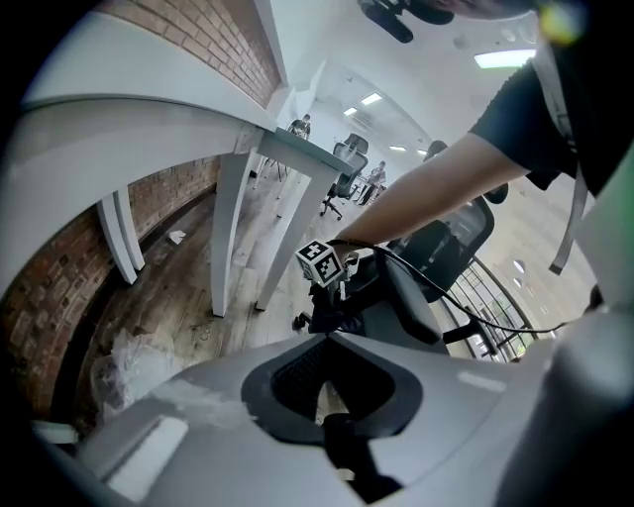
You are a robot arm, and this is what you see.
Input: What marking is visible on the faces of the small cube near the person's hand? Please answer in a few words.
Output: Black-and-white square marker patterns.
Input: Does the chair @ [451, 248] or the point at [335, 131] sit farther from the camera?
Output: the point at [335, 131]
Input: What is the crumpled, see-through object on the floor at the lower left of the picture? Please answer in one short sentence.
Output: It appears to be a piece of clear plastic, such as a bag or wrapping.
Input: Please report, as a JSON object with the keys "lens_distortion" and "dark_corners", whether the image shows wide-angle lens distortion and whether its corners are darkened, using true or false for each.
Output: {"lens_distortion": true, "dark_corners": true}
